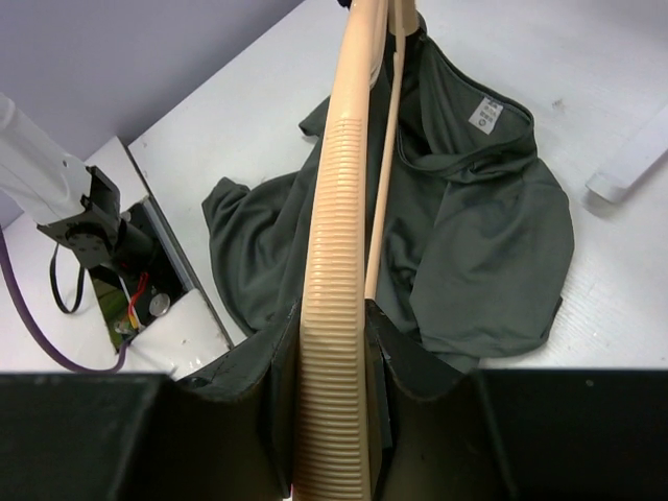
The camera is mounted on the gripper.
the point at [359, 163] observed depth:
0.123 meters
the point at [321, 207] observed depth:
0.118 meters
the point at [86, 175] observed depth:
0.428 meters
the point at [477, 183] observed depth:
0.409 meters
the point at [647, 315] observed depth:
0.328 meters
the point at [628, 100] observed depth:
0.417 meters
